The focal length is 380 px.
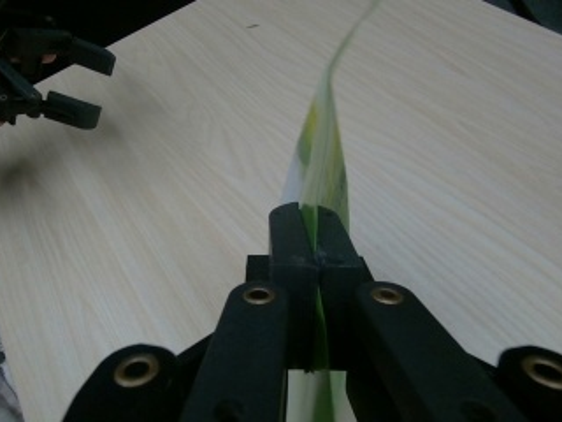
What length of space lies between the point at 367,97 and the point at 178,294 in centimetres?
26.3

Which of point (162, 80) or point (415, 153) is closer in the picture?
point (415, 153)

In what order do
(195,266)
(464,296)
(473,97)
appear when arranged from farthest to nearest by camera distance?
(473,97), (195,266), (464,296)

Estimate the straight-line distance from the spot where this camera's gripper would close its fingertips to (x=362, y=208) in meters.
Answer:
0.220

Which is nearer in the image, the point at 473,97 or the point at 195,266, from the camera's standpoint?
the point at 195,266

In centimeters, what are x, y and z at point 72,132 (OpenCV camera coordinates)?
(-22.9, -8.6, 40.8)

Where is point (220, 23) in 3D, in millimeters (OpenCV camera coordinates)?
(-78, -239, 483)

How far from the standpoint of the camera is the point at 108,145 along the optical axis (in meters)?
0.393

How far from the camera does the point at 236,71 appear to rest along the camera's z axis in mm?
432

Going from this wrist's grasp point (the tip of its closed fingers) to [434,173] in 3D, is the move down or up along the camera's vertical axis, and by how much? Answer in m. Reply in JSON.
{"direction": "up", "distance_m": 0.041}

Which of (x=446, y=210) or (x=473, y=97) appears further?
(x=473, y=97)

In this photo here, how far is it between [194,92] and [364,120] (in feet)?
0.622

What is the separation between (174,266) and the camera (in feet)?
1.023

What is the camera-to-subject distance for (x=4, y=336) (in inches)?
11.53

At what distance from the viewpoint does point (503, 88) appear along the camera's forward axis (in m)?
0.376

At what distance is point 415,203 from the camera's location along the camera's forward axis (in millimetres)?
320

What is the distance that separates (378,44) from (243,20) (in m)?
0.175

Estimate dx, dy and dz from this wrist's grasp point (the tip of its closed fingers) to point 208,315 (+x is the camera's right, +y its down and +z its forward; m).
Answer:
(-0.060, 0.071, 0.175)

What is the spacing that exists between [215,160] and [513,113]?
0.282 metres

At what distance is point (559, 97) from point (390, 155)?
171mm

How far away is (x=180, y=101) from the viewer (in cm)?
41.6

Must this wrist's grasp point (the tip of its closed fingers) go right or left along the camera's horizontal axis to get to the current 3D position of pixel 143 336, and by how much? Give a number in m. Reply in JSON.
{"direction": "left", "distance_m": 0.109}

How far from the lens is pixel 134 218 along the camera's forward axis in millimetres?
340

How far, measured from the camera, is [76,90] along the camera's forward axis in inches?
17.53

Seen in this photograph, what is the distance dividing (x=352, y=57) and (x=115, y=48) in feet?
0.987

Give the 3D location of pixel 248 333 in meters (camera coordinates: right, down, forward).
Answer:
(-0.005, 0.020, 0.063)

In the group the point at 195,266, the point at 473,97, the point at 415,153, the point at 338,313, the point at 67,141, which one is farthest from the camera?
the point at 67,141
